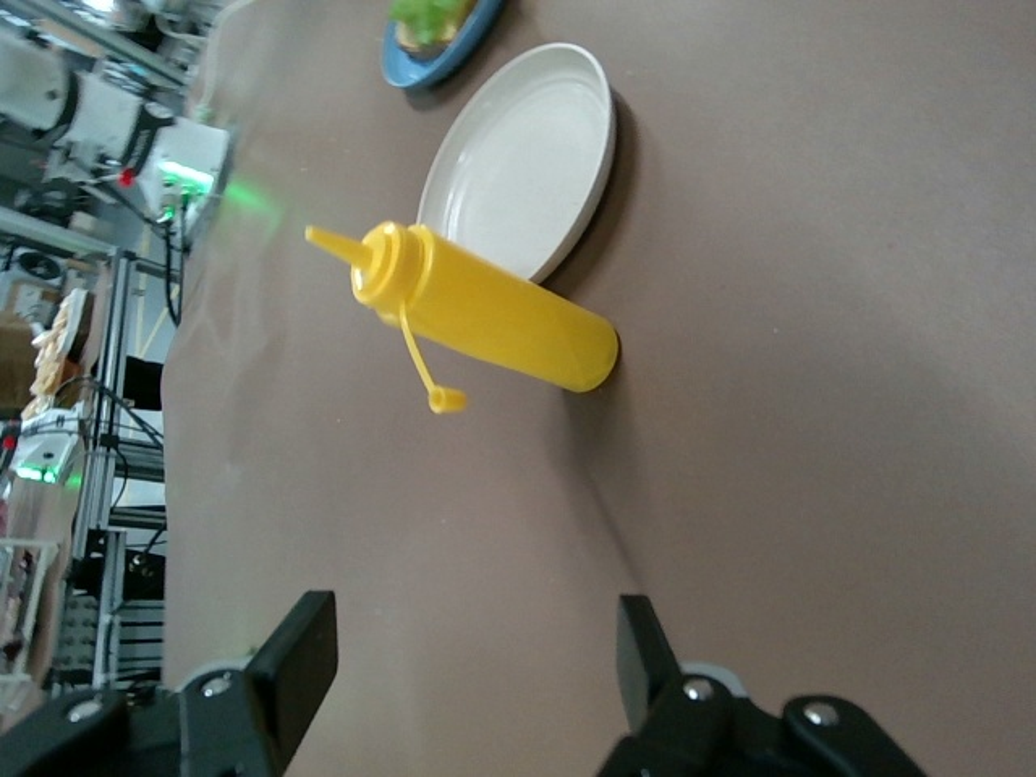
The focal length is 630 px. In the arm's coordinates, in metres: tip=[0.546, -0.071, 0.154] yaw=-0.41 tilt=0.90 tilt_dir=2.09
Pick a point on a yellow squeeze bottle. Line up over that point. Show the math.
Yellow squeeze bottle: at (433, 290)
Spot straight below the gripper: (750, 619)
Error right in the image: about -0.060 m
Error up in the image: about 0.134 m
Image right, in the arm's axes = (cos(yaw), sin(yaw)) = (cos(-0.41), sin(-0.41)) = (0.917, -0.399)
Image up, in the arm's axes = (-sin(yaw), cos(yaw)) = (0.399, 0.917)
Move = error right * image right + error up * image up = -0.060 * (0.917, -0.399) + 0.134 * (0.399, 0.917) = (-0.002, 0.147) m
Target = tip + move = (0.546, -0.071) + (-0.002, 0.147) = (0.544, 0.076) m
Length of the move = sqrt((-0.002)^2 + 0.147^2) = 0.147 m
Lined up already (within 0.02 m)? 0.147 >= 0.02, so no
